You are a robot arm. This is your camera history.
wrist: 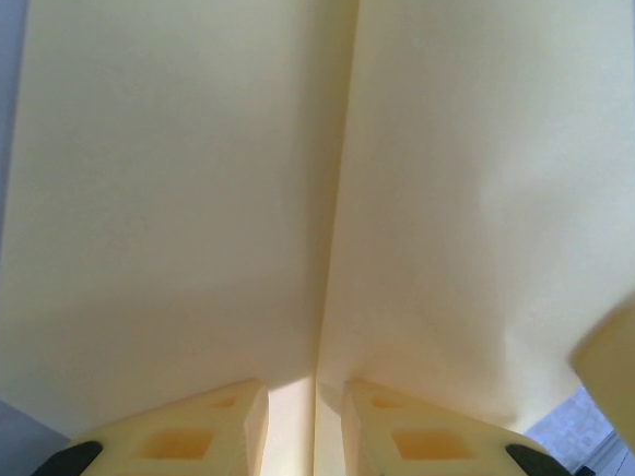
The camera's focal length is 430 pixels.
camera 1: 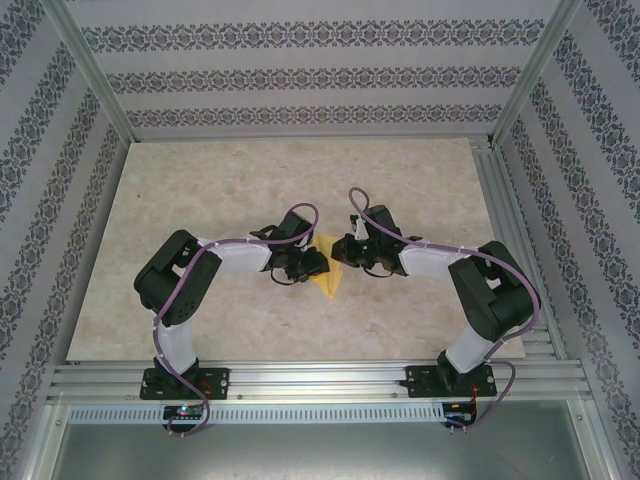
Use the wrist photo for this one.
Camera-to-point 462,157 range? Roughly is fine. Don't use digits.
nine centimetres

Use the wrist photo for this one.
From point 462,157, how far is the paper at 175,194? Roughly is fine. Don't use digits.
six centimetres

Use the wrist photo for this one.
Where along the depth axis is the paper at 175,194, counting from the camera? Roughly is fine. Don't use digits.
six centimetres

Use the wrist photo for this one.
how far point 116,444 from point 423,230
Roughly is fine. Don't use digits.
seven centimetres

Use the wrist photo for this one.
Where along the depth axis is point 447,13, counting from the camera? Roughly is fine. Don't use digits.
nine centimetres

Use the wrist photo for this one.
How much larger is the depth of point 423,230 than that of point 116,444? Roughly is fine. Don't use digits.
three centimetres

